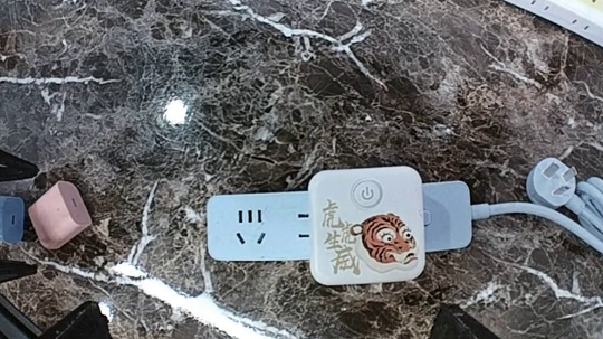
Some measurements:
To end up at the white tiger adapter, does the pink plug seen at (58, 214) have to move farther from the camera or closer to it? closer
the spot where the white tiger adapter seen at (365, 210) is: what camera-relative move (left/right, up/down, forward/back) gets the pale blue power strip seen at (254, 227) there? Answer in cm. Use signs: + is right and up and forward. (+5.6, +2.3, -6.6)
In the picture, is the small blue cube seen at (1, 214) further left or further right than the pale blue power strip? left
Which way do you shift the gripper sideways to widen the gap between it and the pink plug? right
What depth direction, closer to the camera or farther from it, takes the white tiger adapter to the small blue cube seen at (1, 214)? farther
